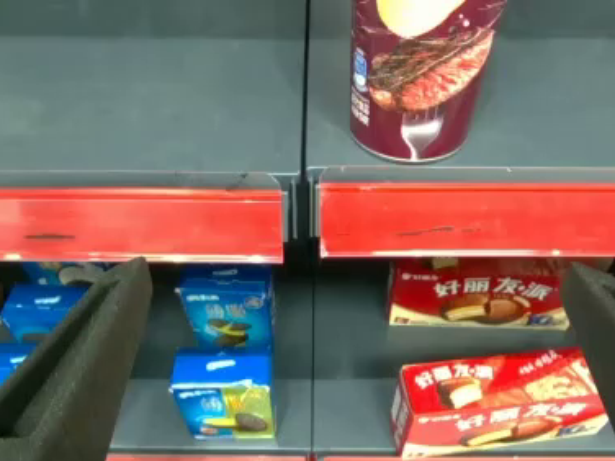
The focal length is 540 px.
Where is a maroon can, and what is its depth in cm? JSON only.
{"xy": [424, 40], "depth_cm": 22.5}
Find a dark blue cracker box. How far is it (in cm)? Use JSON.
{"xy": [2, 358], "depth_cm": 49.0}
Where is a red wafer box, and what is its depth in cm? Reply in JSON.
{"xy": [496, 401], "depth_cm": 50.5}
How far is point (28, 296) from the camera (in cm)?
57.4
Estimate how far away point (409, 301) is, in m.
0.626
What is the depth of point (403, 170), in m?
0.271
